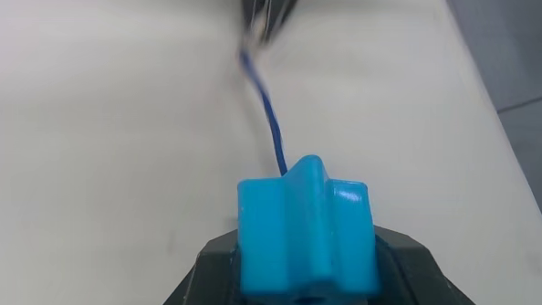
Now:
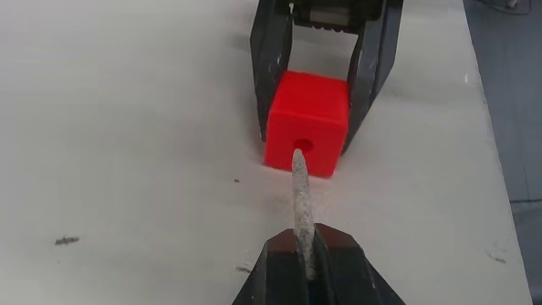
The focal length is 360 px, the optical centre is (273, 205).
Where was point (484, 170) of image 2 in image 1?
[474, 103]
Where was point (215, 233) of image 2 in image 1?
[169, 263]
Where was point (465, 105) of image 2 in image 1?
[435, 27]
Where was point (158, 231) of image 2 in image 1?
[93, 279]
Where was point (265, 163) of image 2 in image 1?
moved
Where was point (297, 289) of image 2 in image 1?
on the gripper
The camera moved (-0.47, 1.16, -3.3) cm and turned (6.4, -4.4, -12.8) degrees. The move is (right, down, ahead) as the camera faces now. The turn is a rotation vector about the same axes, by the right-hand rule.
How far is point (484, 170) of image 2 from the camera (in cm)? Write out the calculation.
Match in image 1: (474, 103)
Lens distortion: small
With the camera's turn undone = (474, 103) rotated by (-6.4, 4.4, 12.8) degrees = (522, 192)
Parallax in x = 522 - 484 = 38 px
Pixels from centre = 522 - 273 = 249 px
Depth = (focal length * move right - pixels from centre * move ahead) / parallax = (360 * (-0.47) - 249 * (-3.3)) / 38 = (-169.2 - (-821.7)) / 38 = 652.5 / 38 = 17.2 cm
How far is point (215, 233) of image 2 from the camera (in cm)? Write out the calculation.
Match in image 1: (169, 263)
Lens distortion: small
With the camera's turn undone = (169, 263) rotated by (-6.4, 4.4, 12.8) degrees = (182, 282)
Parallax in y = 282 - 233 = 49 px
Pixels from centre = 282 - 205 = 77 px
Depth = (focal length * move down - pixels from centre * move ahead) / parallax = (360 * 1.16 - 77 * (-3.3)) / 49 = (417.6 - (-254.1)) / 49 = 671.7 / 49 = 13.7 cm
